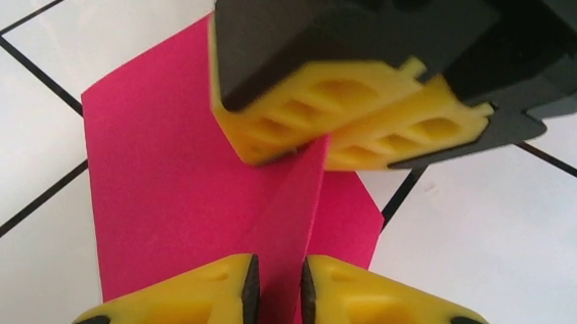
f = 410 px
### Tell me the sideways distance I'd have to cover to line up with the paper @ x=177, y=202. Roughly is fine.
About 3 cm left.

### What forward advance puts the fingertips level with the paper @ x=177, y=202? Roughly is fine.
Around 4 cm forward.

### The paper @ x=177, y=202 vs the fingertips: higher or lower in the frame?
The paper @ x=177, y=202 is higher in the frame.

